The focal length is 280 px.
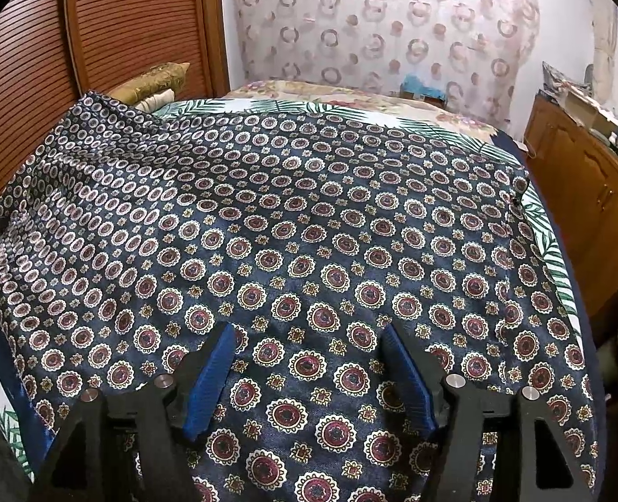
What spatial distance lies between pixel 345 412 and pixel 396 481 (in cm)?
3.7

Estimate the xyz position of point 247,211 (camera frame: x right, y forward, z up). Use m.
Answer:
(-0.040, 0.176, 0.026)

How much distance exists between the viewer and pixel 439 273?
144mm

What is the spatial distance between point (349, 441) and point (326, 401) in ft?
0.065

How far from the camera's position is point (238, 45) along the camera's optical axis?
184.0cm

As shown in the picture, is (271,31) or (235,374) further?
(271,31)

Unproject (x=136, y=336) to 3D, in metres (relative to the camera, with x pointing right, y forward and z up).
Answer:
(-0.089, 0.118, -0.043)

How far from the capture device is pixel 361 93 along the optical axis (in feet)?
4.488

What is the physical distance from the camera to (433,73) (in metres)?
1.603

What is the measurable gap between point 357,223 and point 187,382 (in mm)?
130

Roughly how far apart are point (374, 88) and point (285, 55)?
769 millimetres

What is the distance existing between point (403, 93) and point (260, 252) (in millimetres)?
2032

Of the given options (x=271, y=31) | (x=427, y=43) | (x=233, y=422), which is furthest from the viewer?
(x=271, y=31)

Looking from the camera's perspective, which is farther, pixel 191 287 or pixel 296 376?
pixel 191 287

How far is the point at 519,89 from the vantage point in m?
1.365

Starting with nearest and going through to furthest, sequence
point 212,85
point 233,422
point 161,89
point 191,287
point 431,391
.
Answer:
point 431,391 → point 233,422 → point 191,287 → point 161,89 → point 212,85

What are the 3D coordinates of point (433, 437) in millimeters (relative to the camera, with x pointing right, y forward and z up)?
(34, 58, -51)

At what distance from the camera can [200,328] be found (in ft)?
0.405

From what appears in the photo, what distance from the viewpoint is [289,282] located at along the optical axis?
0.141 m

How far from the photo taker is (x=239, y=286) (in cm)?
13.9

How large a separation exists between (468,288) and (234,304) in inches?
4.96

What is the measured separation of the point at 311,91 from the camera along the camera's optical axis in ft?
4.450

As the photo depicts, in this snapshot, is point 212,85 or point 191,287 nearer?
point 191,287
